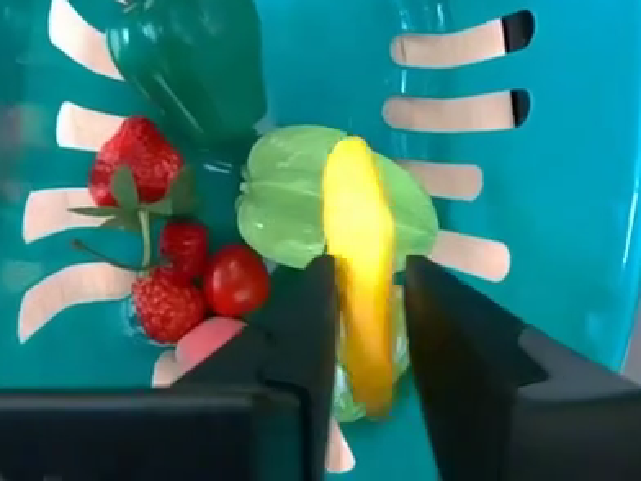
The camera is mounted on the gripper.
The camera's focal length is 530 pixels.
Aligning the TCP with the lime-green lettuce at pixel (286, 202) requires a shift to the left.
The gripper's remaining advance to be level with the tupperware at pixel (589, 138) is 5.0 cm.
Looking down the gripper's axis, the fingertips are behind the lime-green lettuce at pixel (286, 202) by 7.1 cm.
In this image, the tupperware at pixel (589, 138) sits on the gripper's right.
